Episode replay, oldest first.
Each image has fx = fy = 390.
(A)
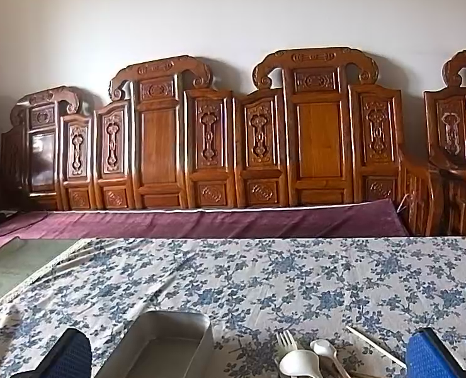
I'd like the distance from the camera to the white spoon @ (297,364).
The depth is 0.5 metres.

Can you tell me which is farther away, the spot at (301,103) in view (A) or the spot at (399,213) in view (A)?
My answer is the spot at (301,103) in view (A).

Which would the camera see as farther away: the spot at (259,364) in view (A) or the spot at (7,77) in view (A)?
The spot at (7,77) in view (A).

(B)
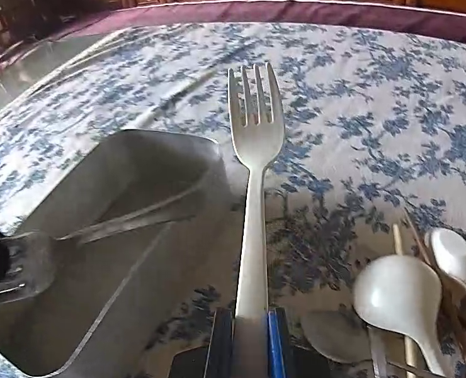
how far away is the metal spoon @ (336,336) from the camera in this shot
0.2 metres or so.

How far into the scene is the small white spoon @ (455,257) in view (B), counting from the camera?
0.2 metres, roughly.

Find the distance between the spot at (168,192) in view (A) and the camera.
It's 1.7 metres away.

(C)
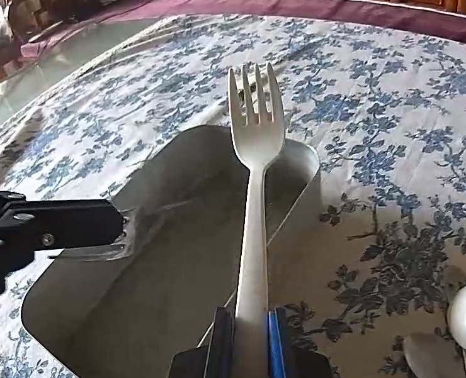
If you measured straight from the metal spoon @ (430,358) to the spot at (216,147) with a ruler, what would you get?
About 0.2 metres.

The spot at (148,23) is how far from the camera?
It's roughly 0.8 metres from the lens.

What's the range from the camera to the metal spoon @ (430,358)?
Roughly 0.2 metres.

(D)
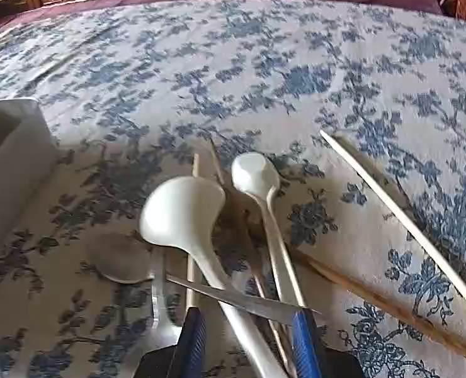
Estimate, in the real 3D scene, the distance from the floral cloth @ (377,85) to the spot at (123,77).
About 0.3 metres apart.

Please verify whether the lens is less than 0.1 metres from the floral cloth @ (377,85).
No.

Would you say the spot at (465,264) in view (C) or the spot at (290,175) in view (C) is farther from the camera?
Farther: the spot at (290,175) in view (C)

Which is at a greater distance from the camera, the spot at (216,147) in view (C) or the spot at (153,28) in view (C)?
The spot at (153,28) in view (C) lies farther out.

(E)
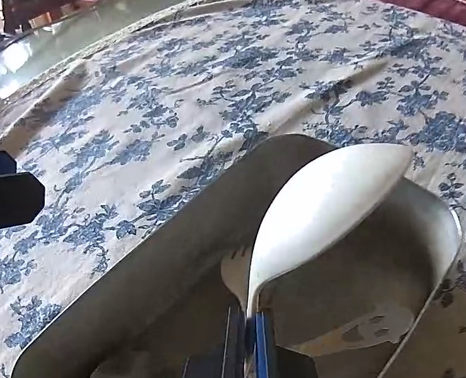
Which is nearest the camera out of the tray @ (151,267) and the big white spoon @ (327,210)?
The closer one is the big white spoon.

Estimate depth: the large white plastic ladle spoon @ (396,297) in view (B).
The depth is 0.2 metres.

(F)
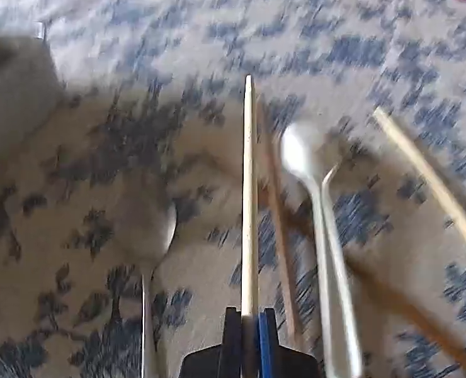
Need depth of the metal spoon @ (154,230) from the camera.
It's 0.2 metres away.

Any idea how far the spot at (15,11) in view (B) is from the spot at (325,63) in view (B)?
They're about 1.8 metres apart.

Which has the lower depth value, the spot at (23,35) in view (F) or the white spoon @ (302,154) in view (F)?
The white spoon @ (302,154) in view (F) is in front.

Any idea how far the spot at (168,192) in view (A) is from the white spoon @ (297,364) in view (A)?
1.3 metres or so.

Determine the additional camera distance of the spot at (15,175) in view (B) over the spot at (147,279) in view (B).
The gap is 0.2 metres.

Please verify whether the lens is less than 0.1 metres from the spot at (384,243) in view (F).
No.

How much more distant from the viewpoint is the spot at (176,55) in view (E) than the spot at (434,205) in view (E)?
0.3 metres farther.

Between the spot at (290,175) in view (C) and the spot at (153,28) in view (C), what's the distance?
Best guess: 0.6 metres.

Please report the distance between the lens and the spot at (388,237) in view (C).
Somewhere near 0.3 metres.

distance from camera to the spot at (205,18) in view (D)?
It's about 0.5 metres away.

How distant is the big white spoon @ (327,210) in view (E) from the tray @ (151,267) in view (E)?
That's roughly 0.1 metres.

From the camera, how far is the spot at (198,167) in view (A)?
Depth: 1.7 metres.

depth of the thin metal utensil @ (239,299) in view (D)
Around 0.2 metres.

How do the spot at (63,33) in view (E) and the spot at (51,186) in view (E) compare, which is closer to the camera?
That's the spot at (51,186) in view (E).

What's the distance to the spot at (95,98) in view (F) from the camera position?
It's roughly 0.3 metres from the lens.

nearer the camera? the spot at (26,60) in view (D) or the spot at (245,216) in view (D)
I'd say the spot at (245,216) in view (D).

